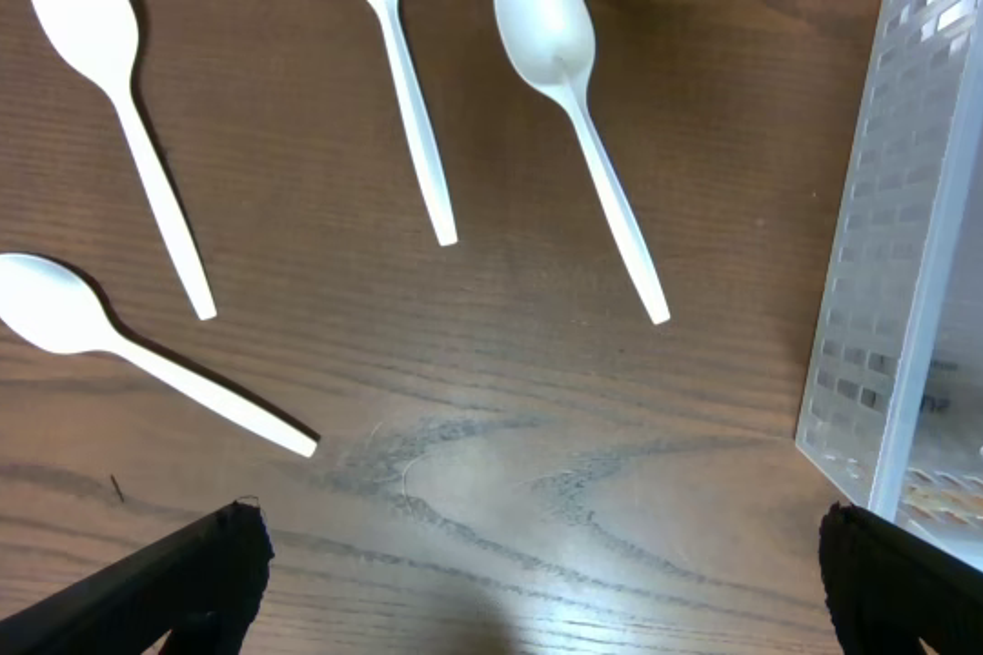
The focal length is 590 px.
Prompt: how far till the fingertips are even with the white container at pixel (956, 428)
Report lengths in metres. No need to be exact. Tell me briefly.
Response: 0.16m or so.

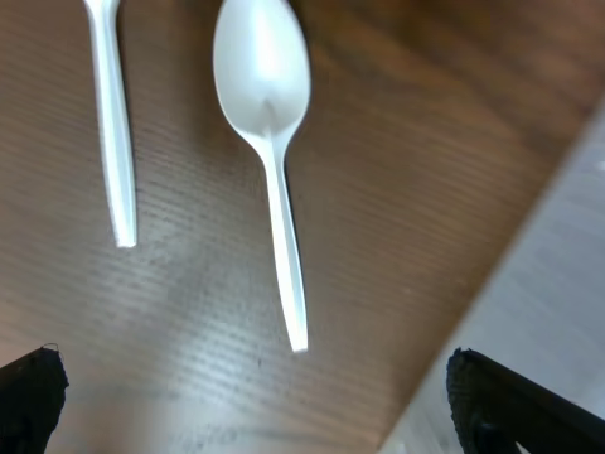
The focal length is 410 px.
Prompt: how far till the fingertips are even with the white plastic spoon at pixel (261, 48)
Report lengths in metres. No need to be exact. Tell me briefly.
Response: 0.11m or so.

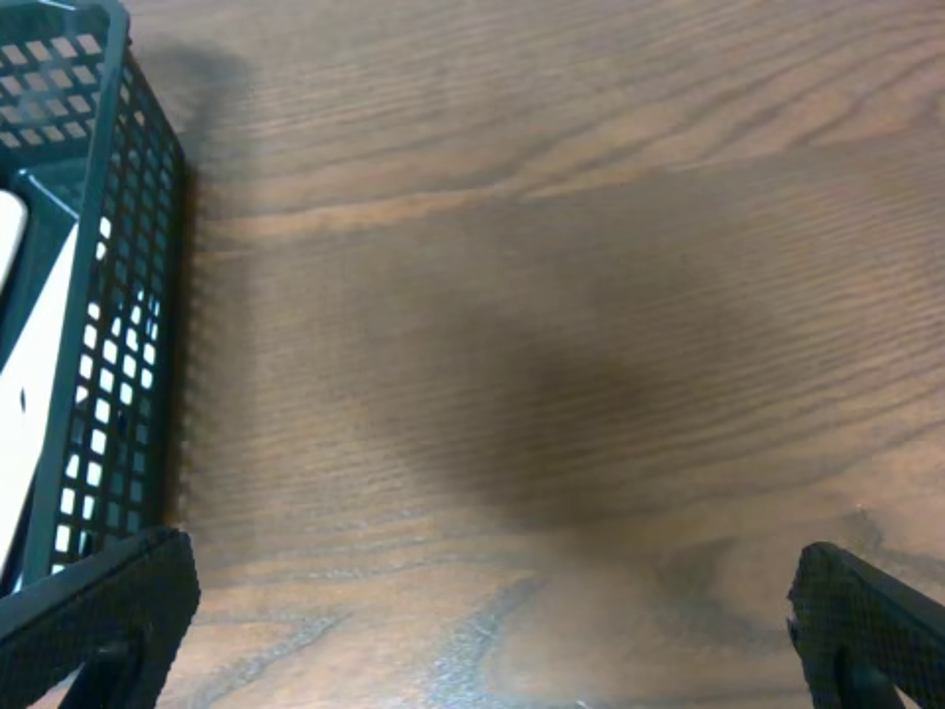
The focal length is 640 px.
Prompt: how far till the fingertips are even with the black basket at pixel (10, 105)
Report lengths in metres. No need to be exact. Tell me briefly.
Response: 0.27m or so.

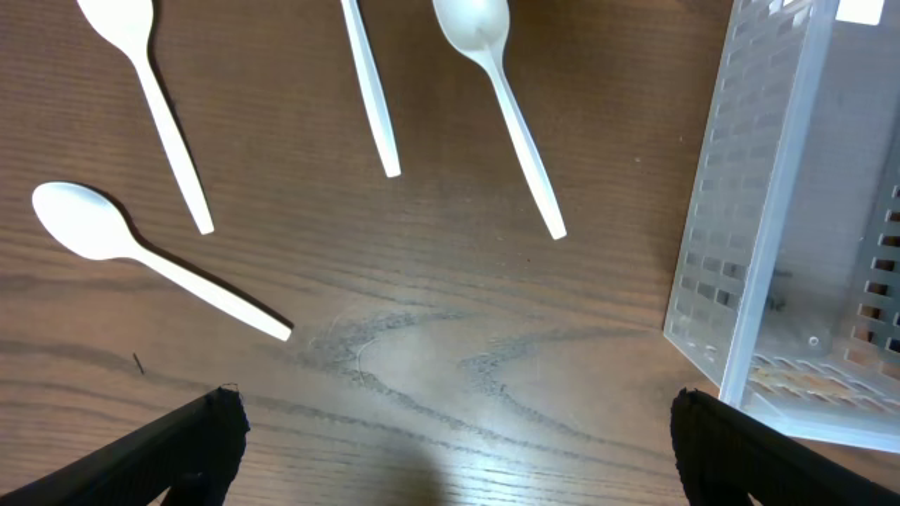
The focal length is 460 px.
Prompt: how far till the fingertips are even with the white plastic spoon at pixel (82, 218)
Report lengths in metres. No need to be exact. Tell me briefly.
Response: 0.17m or so.

